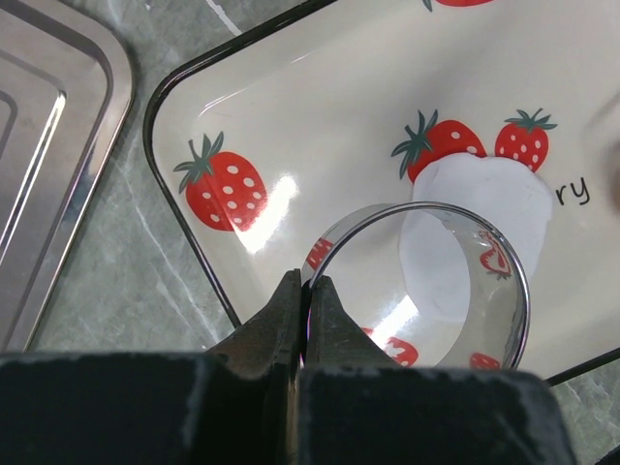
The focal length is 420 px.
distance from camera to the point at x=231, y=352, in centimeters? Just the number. 8.0
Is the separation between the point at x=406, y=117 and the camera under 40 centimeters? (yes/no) Yes
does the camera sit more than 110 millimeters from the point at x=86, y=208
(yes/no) Yes
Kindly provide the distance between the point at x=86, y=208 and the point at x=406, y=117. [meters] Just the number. 0.202
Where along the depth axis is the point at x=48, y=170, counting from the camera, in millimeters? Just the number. 265
